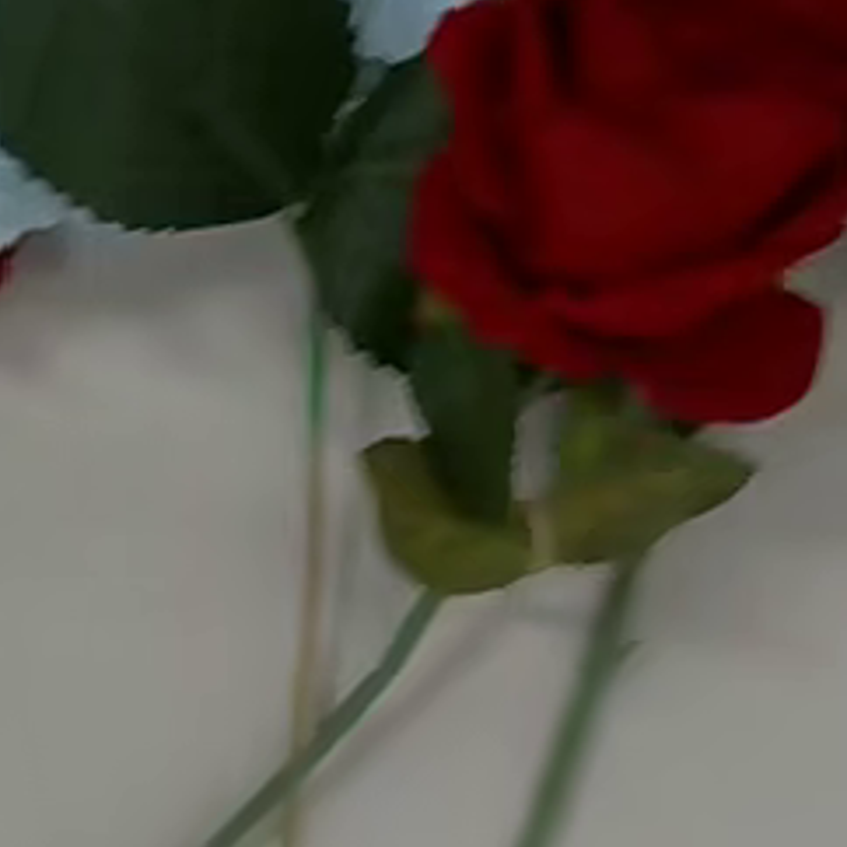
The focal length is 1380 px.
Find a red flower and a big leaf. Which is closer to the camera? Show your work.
Red flower: at (631, 162), depth ~ 25.7 cm
Big leaf: at (152, 15), depth ~ 29.2 cm
Depths: 25.7 < 29.2
Closer: red flower
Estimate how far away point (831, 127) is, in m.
0.269
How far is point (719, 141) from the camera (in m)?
0.262
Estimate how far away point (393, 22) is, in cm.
30.2
